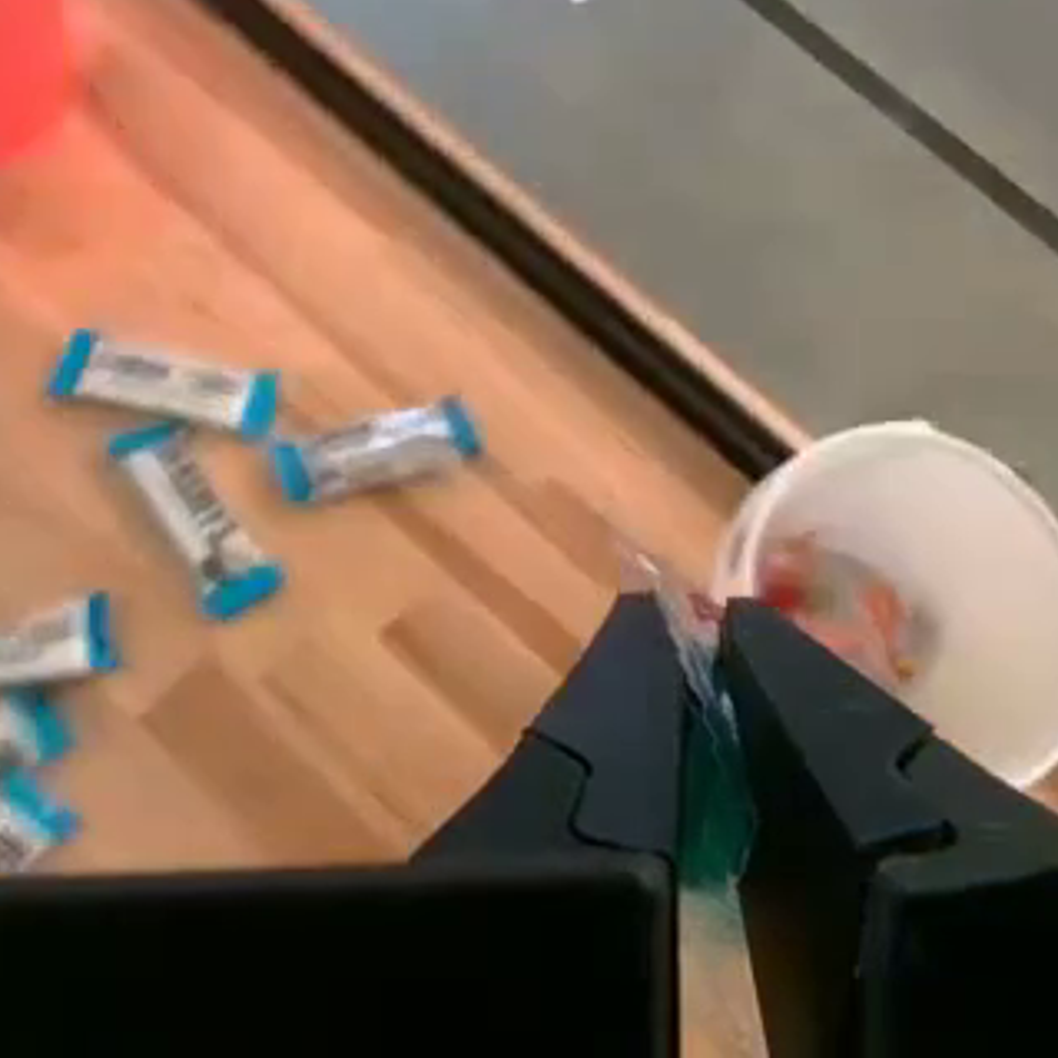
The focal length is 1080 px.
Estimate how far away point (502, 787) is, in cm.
6.7
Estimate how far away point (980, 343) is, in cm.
176.8
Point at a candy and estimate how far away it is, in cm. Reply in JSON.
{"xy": [399, 446], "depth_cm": 48.6}
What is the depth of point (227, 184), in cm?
54.7
